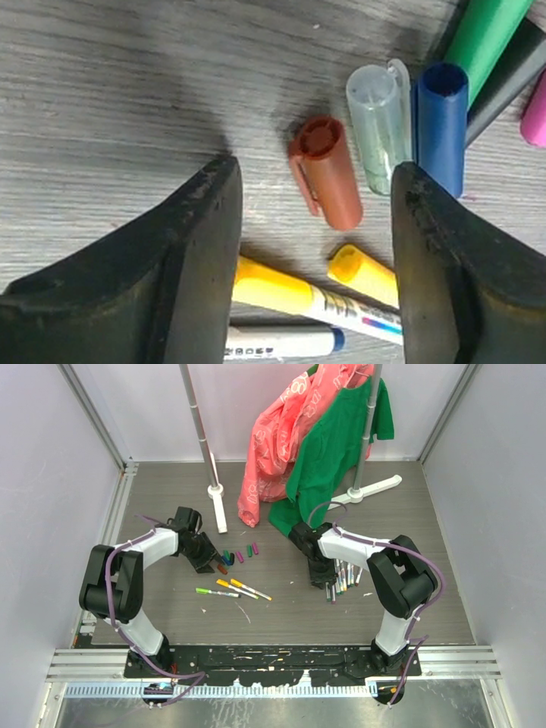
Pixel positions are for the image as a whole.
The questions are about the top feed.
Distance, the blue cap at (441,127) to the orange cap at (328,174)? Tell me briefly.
Around 30 mm.
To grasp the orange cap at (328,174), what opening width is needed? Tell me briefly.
Around 16 mm, I'd say.
